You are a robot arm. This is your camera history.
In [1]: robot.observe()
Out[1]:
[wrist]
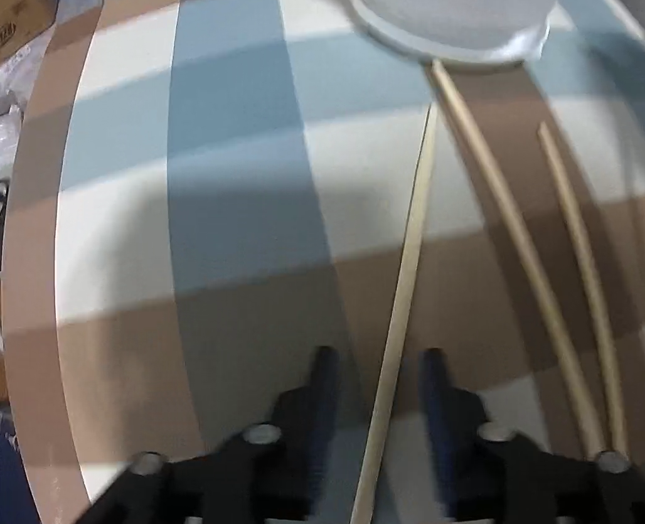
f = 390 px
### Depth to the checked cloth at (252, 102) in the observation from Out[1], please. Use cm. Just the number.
16.7

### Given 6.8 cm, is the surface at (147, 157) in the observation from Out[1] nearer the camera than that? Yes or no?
No.

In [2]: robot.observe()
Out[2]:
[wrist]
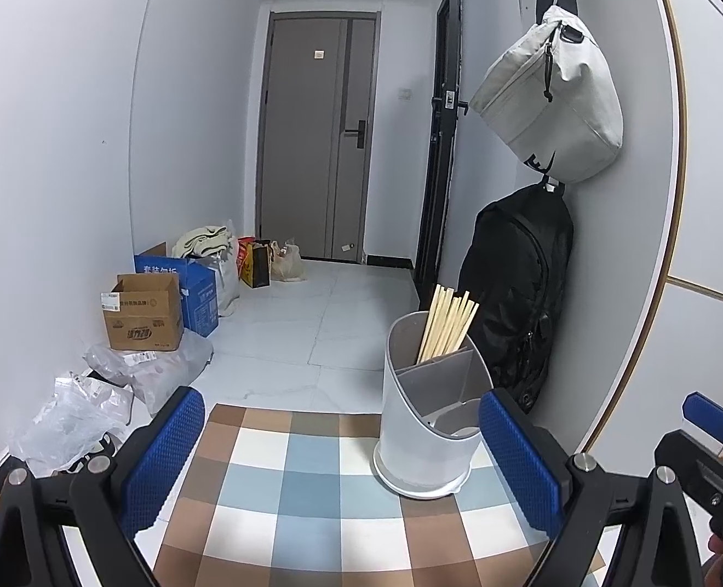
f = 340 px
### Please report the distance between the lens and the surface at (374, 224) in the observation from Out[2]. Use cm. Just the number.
252.3

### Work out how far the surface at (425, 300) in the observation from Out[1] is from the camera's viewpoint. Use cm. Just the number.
13.9

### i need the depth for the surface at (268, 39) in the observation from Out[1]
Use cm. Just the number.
18.0

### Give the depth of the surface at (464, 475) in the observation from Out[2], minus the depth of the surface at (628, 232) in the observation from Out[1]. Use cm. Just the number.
18.6

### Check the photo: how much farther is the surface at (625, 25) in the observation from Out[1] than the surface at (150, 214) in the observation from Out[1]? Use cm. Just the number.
3.0

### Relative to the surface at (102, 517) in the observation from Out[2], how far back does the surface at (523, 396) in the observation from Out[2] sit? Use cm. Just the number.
46.8

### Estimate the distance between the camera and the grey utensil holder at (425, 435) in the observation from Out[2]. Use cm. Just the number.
27.1

